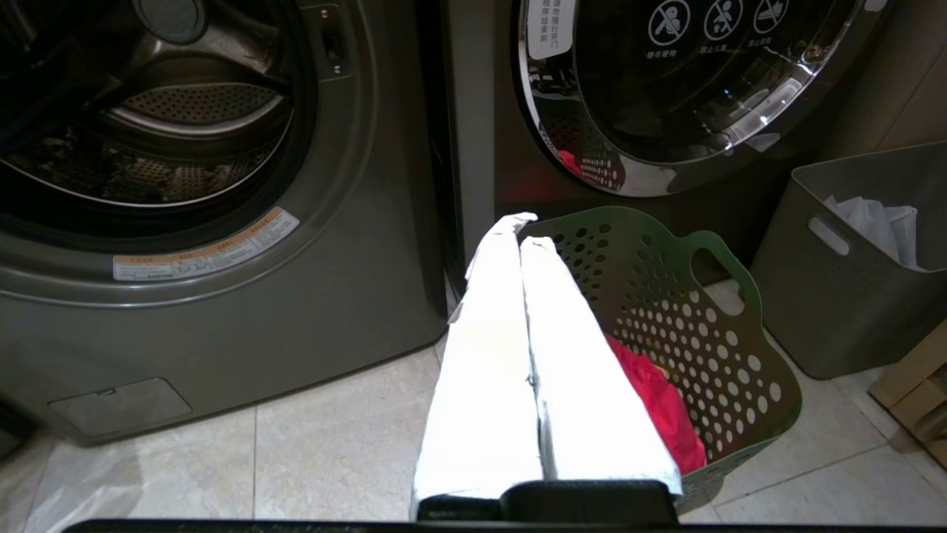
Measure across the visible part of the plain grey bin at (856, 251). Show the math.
True size ≈ 36.8 cm
Edge pixels: (841, 159), (875, 367)
Size in pixels = √((875 - 841)² + (367 - 159)²) = 211 px
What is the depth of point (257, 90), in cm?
101.5
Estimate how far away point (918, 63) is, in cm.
74.1
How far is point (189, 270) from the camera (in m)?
0.653
